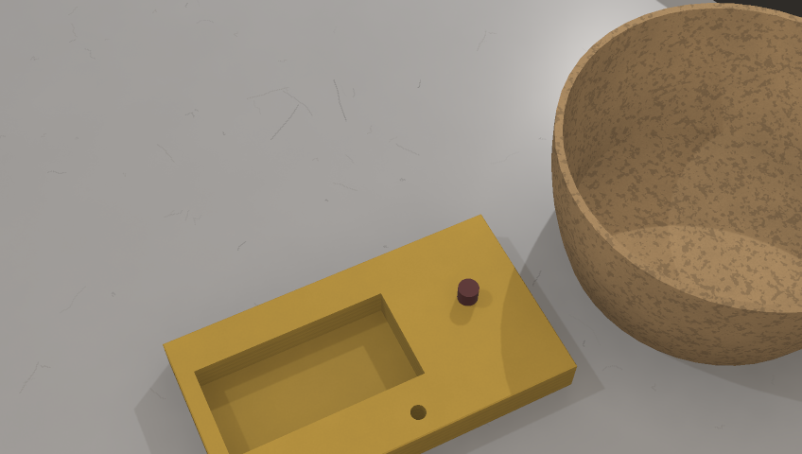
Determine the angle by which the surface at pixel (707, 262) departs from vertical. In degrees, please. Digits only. 90
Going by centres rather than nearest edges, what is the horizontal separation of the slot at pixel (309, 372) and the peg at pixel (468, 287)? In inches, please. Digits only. 3
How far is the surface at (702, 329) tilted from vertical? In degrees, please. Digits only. 8
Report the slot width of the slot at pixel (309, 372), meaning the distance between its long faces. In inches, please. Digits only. 2
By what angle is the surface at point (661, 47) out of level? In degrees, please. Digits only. 83
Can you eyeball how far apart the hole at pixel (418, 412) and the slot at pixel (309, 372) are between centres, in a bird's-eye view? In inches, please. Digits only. 2
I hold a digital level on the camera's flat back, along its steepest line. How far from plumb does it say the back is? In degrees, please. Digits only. 57
